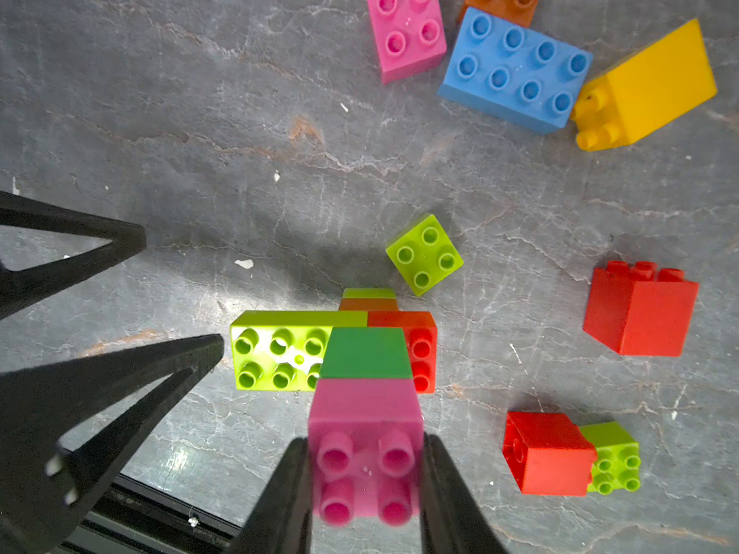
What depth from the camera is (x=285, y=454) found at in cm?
8.5

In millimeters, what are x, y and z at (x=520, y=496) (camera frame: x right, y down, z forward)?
(111, 150, 230)

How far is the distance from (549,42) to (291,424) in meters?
0.252

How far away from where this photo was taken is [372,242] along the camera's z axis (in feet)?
0.619

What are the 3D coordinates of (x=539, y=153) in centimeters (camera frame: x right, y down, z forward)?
(9.5, -6.4, 17.5)

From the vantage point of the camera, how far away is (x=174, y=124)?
17.5cm

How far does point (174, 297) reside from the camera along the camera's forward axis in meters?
0.199

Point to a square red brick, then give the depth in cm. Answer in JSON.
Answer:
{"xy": [421, 345], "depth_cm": 14.6}

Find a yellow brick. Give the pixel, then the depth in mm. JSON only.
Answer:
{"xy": [644, 87], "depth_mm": 138}

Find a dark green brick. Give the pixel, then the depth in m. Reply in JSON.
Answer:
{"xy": [366, 352], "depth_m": 0.117}

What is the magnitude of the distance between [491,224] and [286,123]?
13.0 centimetres

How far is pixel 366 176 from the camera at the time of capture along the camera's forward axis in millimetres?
180

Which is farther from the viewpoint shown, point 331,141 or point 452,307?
point 452,307

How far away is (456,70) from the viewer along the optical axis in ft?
0.476

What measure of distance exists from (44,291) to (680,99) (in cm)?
32.0

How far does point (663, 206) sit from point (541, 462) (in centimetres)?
15.5

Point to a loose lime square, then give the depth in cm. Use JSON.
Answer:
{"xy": [424, 254], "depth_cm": 16.9}

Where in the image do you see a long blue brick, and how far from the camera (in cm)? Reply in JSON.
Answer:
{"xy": [515, 72], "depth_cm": 14.9}

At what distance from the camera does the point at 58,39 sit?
6.53 inches

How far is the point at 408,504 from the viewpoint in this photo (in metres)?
0.085

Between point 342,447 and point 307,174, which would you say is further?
point 307,174

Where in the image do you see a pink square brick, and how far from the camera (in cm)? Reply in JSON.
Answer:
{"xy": [364, 412], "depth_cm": 8.6}

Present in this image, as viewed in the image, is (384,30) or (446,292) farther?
(446,292)
